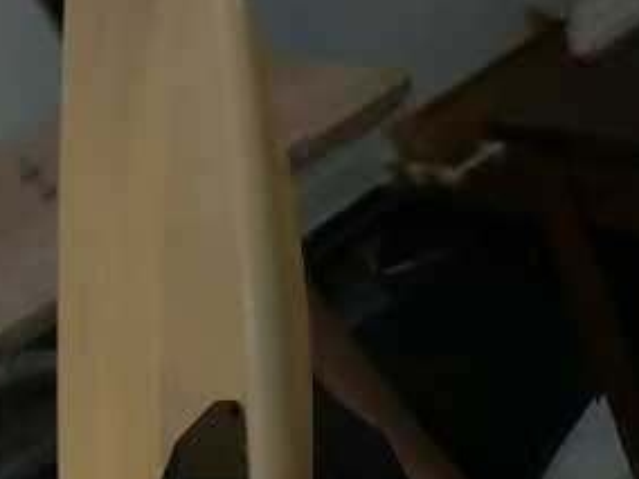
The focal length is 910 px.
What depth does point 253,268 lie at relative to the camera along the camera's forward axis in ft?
0.23

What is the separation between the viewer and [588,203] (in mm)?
551

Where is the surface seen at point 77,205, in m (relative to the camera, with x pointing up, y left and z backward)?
(0.008, 0.057, -0.209)

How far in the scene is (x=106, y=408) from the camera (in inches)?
7.87

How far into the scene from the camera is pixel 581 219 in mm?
566

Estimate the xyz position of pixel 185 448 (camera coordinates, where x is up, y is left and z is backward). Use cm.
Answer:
(-1.9, 1.2, -8.1)

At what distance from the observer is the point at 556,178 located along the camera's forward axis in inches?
22.15

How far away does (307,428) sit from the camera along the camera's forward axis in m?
0.07

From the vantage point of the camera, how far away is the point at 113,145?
19.2 centimetres

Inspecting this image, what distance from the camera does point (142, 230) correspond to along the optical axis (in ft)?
0.60

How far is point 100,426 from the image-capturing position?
20.3cm
